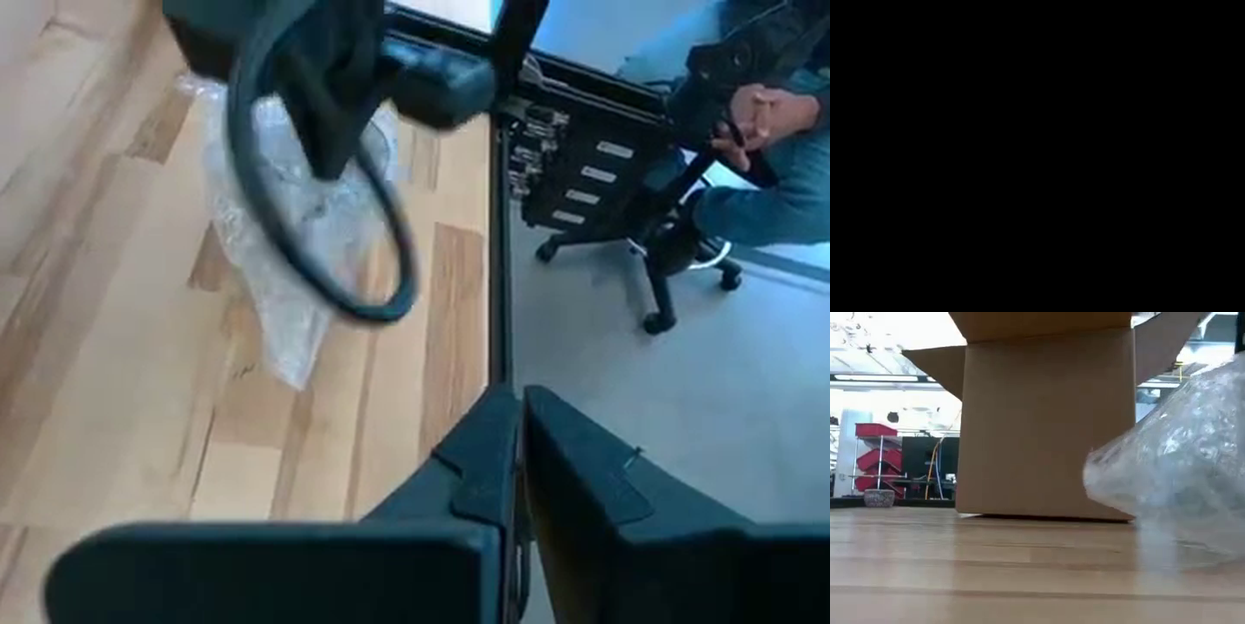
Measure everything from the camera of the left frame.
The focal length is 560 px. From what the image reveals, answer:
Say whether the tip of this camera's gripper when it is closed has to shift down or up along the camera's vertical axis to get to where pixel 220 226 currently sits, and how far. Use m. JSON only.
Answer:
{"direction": "up", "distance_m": 0.085}

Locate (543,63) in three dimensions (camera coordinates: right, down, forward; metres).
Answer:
(0.150, -0.287, 0.636)

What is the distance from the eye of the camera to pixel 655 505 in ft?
0.195

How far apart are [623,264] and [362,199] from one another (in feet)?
4.621

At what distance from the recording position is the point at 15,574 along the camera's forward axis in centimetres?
30.6

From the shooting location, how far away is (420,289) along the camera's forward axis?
46.2 centimetres

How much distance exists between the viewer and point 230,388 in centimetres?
38.2

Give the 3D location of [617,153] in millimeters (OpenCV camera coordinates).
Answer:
(250, -195, 668)

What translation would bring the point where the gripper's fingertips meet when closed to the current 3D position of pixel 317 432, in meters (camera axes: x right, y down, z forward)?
(-0.085, 0.060, 0.274)

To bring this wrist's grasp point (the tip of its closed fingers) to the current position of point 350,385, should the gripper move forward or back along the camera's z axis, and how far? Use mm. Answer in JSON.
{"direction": "forward", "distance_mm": 296}

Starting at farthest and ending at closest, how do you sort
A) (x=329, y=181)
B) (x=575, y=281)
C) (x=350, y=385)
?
(x=575, y=281) → (x=350, y=385) → (x=329, y=181)

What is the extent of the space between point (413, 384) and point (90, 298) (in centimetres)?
22.4

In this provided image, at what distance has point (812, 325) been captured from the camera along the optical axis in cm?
170.3

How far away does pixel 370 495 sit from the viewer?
36.8 centimetres

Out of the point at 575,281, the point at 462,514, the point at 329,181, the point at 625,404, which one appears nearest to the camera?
the point at 462,514

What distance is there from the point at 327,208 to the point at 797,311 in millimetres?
1877

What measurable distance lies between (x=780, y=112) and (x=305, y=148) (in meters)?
0.909

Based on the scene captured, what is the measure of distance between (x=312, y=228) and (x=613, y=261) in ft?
4.668

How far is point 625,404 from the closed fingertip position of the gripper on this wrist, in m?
1.393

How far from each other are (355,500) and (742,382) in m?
1.506

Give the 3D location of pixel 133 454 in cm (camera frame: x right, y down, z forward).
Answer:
(-16.6, 8.5, 34.8)

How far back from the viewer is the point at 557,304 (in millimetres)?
1509

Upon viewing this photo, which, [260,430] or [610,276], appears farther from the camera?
[610,276]

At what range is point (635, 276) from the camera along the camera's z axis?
1.634 metres

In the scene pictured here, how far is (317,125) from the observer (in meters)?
0.313

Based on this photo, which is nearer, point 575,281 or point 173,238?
point 173,238

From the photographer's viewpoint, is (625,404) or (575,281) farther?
(575,281)
